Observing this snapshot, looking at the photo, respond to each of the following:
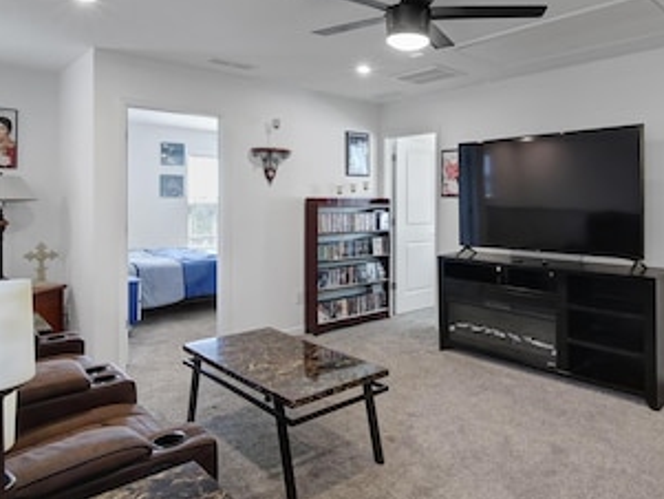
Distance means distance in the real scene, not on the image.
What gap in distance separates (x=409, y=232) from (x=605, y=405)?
3.20 m

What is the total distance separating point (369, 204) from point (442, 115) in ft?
4.14

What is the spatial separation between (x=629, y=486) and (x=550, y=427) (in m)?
0.66

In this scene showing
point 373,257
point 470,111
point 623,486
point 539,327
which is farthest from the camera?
point 373,257

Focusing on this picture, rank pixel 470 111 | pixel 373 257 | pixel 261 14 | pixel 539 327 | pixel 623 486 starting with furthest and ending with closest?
pixel 373 257 → pixel 470 111 → pixel 539 327 → pixel 261 14 → pixel 623 486

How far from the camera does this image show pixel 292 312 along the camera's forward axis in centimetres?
538

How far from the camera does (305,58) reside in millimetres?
4122

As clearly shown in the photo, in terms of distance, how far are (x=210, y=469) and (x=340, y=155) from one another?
408 cm

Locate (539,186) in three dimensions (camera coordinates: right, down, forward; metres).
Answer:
(1.66, -0.51, 3.85)

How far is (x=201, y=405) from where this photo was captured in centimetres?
363

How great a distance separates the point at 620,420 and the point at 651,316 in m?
0.68

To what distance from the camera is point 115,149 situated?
4302 mm

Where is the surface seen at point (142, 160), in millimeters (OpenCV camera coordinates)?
(-2498, -1297, 7732)

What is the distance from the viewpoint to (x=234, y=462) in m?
2.86

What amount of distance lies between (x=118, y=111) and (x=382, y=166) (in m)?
2.79

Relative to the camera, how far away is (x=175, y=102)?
4547 millimetres

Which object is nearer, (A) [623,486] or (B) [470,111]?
(A) [623,486]

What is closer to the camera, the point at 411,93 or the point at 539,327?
the point at 539,327

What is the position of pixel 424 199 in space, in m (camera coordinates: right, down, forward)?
(1.19, -0.63, 6.18)

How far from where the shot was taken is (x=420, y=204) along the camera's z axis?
20.1 feet

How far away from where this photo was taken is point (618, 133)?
10.9ft

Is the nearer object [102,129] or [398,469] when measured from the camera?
[398,469]

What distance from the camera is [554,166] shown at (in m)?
3.74
